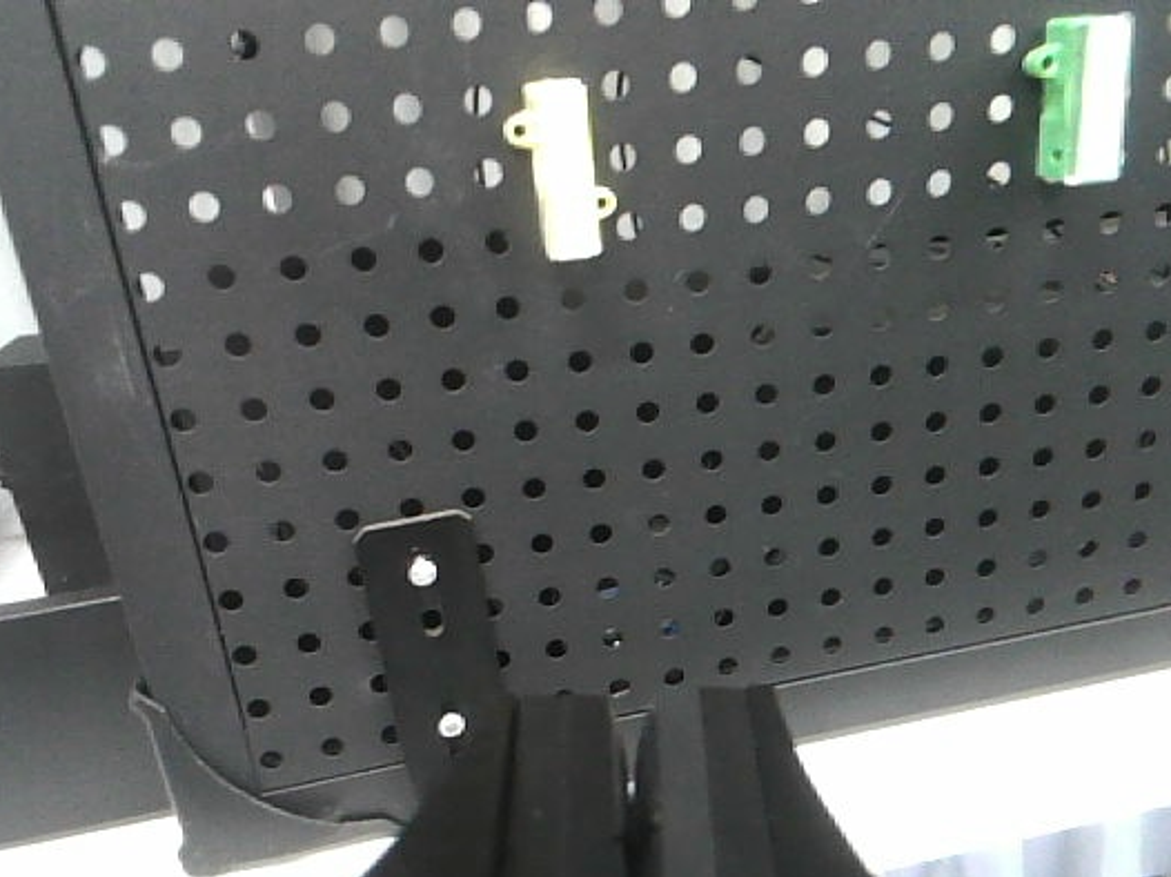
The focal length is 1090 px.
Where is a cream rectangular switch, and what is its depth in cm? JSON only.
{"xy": [562, 168], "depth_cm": 23.9}
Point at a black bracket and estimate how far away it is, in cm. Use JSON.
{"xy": [435, 635], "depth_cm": 28.3}
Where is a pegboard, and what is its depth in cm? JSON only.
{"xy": [878, 446], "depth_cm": 29.4}
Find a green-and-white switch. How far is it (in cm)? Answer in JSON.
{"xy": [1078, 101], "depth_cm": 25.6}
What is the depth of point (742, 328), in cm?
27.5
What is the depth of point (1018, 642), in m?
0.325
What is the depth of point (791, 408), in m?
0.285
